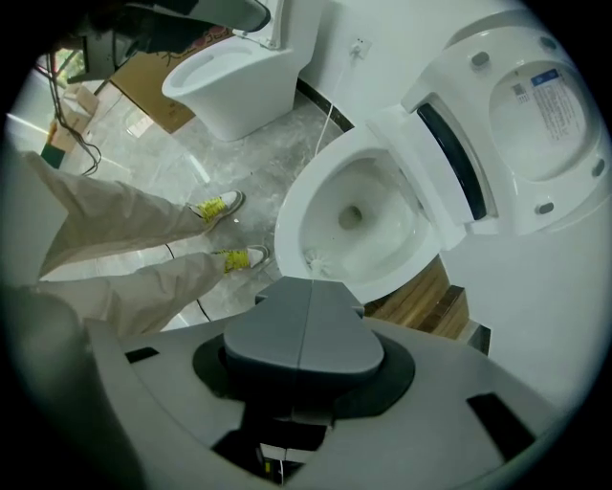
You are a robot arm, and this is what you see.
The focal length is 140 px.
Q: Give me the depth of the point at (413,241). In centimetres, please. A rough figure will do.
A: about 36 centimetres
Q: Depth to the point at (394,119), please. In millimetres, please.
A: about 256 millimetres
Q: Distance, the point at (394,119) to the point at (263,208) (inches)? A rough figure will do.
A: about 24 inches
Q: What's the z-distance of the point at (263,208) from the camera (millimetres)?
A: about 671 millimetres
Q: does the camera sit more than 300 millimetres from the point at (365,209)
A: yes
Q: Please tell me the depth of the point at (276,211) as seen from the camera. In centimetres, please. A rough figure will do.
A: about 68 centimetres
